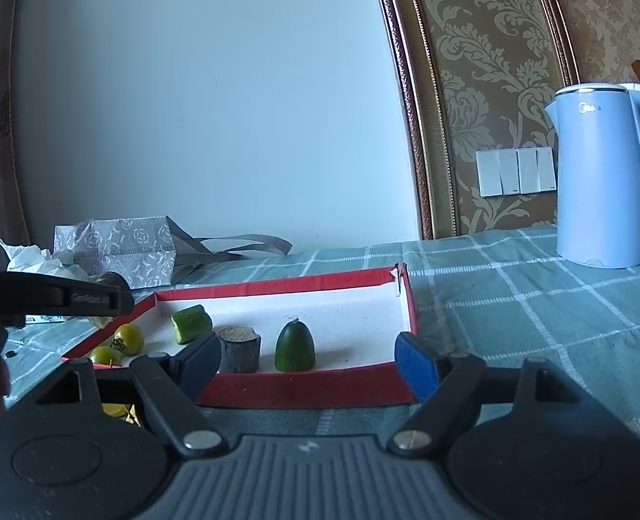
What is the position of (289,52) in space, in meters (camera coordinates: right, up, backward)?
(-0.066, 0.463, -0.706)

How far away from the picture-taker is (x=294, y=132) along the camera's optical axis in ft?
2.478

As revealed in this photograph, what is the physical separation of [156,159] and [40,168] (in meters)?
0.521

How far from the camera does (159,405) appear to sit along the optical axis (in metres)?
0.066

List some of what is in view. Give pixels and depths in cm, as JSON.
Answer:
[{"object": "blue kettle", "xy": [609, 174], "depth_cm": 32.5}]

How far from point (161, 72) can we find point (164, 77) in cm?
1.8

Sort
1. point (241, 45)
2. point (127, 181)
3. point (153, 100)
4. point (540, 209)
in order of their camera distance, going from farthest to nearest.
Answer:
point (127, 181), point (153, 100), point (241, 45), point (540, 209)

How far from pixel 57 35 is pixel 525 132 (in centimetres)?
138.7

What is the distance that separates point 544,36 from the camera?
0.531m

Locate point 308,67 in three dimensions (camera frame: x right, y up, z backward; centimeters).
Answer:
(-2.3, 42.2, -70.9)

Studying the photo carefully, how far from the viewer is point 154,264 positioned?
0.553 metres

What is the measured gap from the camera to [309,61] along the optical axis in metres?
0.704

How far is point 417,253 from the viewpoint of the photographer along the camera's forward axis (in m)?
0.543

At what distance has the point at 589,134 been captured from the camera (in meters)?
0.333

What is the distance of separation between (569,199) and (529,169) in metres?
0.260

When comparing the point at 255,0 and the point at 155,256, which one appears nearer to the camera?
the point at 155,256

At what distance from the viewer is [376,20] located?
2.132ft

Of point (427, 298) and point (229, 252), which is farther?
point (229, 252)
